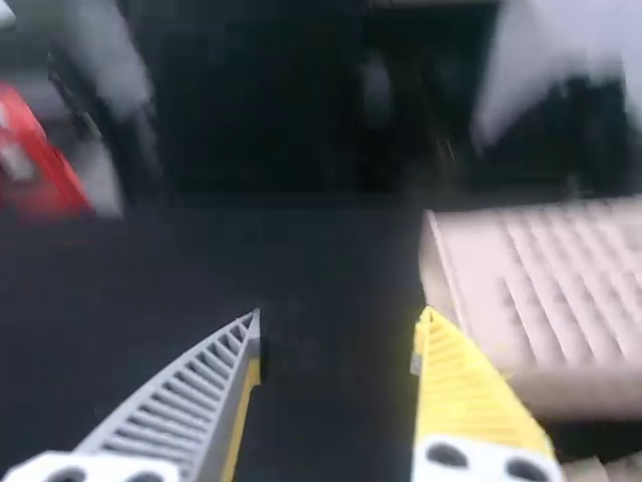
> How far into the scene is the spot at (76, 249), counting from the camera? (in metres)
roughly 0.422 metres
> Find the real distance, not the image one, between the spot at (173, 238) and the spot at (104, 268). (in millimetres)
roughly 63 millimetres
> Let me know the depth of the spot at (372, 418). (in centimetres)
roughly 29.4 centimetres
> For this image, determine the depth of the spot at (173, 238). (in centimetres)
roughly 42.0 centimetres
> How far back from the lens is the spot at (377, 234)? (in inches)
roughly 15.8 inches
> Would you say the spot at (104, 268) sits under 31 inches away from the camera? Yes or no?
yes
